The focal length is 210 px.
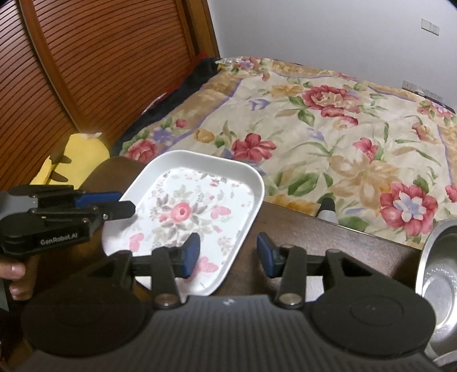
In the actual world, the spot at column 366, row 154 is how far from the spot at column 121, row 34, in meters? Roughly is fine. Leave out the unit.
1.01

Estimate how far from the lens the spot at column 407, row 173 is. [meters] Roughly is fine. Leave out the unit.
0.49

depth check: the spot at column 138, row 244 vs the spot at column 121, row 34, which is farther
spot at column 121, row 34

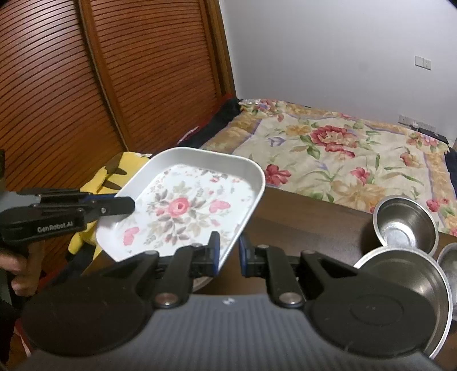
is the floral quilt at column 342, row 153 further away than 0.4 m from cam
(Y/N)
Y

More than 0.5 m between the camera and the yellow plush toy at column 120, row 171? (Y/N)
Y

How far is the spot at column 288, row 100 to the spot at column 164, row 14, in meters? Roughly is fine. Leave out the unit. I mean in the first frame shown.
0.72

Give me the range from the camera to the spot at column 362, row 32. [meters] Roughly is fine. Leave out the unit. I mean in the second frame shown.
1.14

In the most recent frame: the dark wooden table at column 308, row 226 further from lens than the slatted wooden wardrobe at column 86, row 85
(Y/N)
N

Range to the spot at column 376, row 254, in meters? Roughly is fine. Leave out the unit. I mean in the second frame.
0.20

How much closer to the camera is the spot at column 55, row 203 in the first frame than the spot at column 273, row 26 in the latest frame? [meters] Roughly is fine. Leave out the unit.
1.37

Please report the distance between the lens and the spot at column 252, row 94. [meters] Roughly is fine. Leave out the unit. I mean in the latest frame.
2.19

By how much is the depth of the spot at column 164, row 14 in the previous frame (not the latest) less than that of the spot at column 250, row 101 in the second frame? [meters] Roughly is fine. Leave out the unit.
0.63

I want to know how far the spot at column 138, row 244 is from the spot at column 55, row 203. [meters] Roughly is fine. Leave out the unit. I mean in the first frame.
0.11

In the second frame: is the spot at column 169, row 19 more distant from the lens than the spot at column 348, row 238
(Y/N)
Y

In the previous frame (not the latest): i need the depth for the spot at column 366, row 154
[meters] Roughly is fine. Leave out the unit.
0.57

